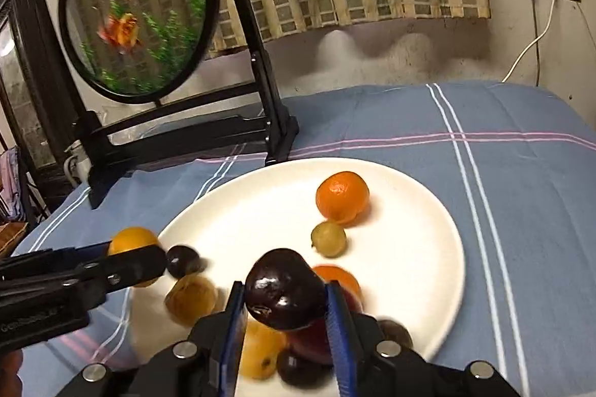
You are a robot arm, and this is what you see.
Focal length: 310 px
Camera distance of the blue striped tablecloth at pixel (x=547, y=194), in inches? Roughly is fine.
8 inches
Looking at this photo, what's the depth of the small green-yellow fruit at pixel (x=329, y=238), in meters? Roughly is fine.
0.24 meters
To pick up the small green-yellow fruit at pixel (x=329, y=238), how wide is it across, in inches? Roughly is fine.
1 inch
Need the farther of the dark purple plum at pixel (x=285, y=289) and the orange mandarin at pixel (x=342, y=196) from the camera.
the orange mandarin
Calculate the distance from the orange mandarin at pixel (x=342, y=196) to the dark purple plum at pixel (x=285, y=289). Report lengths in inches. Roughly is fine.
6 inches
